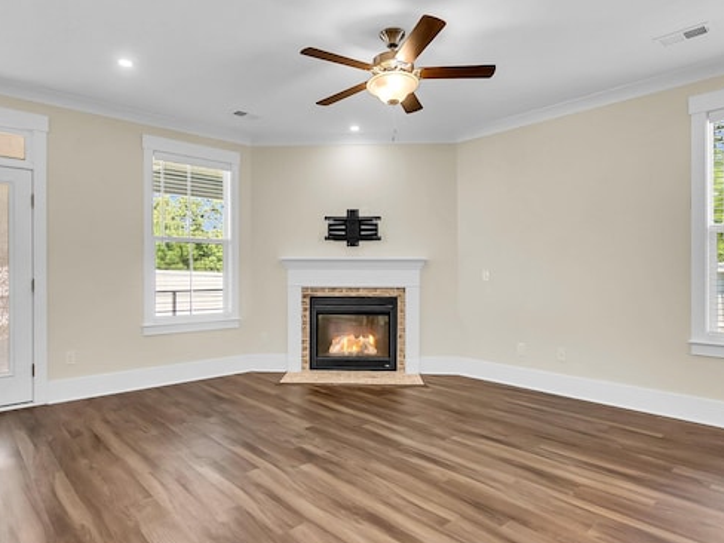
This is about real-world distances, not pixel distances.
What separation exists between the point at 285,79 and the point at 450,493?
10.5 ft

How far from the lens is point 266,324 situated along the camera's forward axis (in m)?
5.33

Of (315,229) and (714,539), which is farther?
(315,229)

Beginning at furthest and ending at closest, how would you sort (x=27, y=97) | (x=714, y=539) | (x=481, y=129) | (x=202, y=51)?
(x=481, y=129) → (x=27, y=97) → (x=202, y=51) → (x=714, y=539)

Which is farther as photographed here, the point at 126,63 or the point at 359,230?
the point at 359,230

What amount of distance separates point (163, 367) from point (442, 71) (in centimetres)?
384

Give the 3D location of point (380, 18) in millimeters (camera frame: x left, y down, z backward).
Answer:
(-110, -1559, -2780)

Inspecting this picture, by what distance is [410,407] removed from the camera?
3.95m

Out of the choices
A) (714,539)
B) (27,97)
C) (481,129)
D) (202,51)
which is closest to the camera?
(714,539)

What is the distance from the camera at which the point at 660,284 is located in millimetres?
3885

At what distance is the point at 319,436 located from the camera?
10.5 ft

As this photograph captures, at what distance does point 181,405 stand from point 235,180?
101 inches

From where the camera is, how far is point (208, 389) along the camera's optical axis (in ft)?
14.6

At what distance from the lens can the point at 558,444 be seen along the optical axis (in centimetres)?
316

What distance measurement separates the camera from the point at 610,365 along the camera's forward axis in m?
4.15

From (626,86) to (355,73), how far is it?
7.67 feet

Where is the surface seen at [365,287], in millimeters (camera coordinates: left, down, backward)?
(-35, 176, -5226)

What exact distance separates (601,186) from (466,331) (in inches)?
79.5

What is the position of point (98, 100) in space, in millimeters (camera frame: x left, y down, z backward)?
(2446, -1591, -4076)

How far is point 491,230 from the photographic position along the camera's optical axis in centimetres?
500

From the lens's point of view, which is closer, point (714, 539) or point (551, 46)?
point (714, 539)

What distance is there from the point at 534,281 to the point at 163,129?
13.5ft

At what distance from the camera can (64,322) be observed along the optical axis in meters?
4.00
